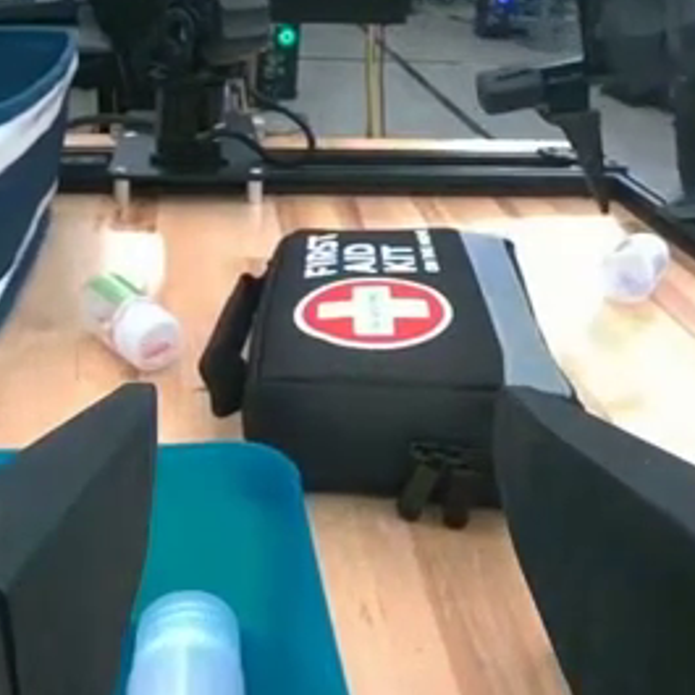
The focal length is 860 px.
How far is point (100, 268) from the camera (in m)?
0.556
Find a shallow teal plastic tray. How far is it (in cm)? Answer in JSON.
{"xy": [229, 515], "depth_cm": 27.5}
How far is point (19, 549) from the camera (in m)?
0.063
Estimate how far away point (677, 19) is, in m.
0.425
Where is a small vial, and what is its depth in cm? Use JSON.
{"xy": [129, 321], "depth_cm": 43.3}
